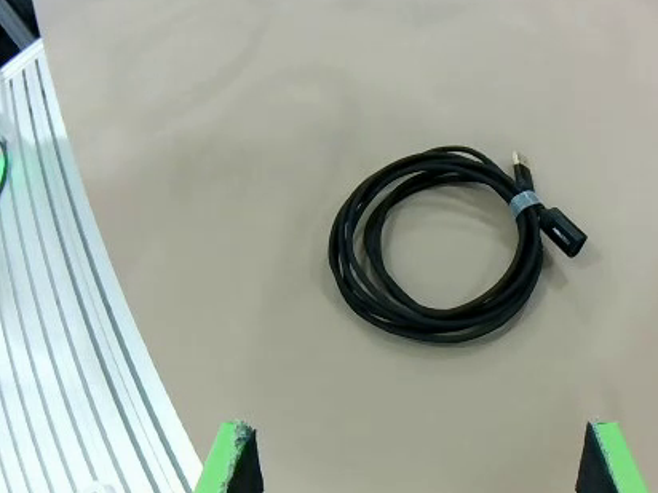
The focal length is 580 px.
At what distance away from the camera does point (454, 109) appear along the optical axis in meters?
0.427

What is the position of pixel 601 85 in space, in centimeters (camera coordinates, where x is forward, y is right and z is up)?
(40.7, 20.9, 13.1)

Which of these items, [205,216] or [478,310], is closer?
[478,310]

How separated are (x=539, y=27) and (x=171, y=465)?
1.683 feet

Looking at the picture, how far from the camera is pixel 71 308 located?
621 mm

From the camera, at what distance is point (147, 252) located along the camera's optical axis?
1.433 ft

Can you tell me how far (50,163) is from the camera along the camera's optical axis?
75.5cm

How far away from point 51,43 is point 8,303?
328 millimetres

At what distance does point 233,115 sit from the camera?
0.482 metres

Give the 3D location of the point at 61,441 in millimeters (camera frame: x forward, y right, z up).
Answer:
(547, -290, -199)

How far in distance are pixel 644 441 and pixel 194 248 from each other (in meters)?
0.334

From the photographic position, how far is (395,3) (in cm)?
50.5

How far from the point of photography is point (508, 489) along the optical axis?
0.960 feet

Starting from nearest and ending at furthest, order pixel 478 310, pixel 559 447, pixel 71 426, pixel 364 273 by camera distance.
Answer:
pixel 559 447, pixel 478 310, pixel 364 273, pixel 71 426

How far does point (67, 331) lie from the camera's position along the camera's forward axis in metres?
0.609

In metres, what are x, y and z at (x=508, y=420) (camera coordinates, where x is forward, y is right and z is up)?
(0.311, 0.103, -0.100)

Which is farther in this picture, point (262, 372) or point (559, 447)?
point (262, 372)

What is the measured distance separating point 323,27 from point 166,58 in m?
0.163

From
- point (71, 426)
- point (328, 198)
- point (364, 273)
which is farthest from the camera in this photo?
point (71, 426)

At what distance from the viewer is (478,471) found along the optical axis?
30.2 cm

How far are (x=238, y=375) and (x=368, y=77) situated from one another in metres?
0.260

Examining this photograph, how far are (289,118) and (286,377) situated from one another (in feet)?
0.700
